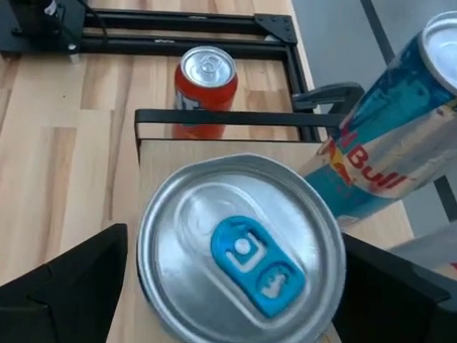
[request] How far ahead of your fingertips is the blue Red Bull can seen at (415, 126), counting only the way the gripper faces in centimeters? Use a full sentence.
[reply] Ignoring sideways offset, the blue Red Bull can seen at (415, 126) is ahead of the fingertips along the tool axis by 3.3 centimetres.
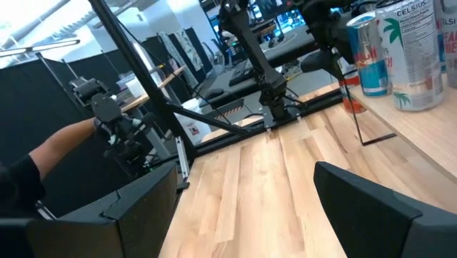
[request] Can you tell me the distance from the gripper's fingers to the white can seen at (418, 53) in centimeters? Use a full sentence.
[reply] Distance from the claw tips to the white can seen at (418, 53) is estimated at 31.1 centimetres.
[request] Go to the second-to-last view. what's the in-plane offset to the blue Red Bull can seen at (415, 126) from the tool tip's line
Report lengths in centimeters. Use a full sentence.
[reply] Aligning the claw with the blue Red Bull can seen at (415, 126) in the gripper's own frame takes 7.9 centimetres right and 3.0 centimetres up.
